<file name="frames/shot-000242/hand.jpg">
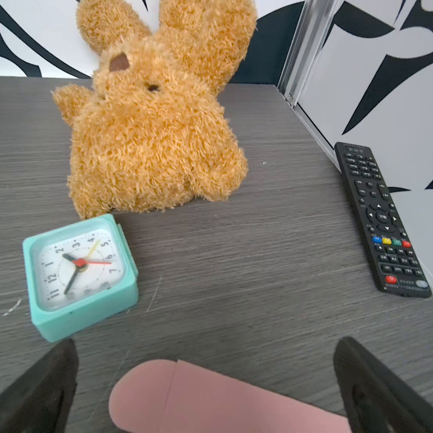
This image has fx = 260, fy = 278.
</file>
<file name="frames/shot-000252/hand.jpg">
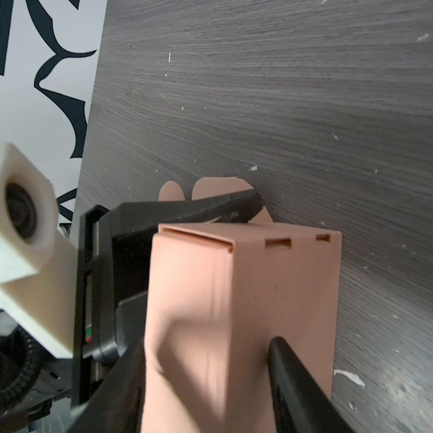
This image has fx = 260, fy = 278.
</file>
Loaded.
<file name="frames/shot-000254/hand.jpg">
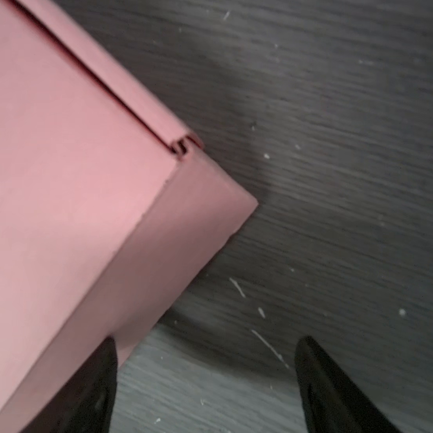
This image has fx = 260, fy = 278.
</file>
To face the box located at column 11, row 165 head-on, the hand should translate 0.05 meters to the left and 0.06 meters up.
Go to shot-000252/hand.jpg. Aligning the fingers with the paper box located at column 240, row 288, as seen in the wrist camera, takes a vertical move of 0.03 meters up.
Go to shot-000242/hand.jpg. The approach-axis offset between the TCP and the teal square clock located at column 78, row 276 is 0.07 meters.
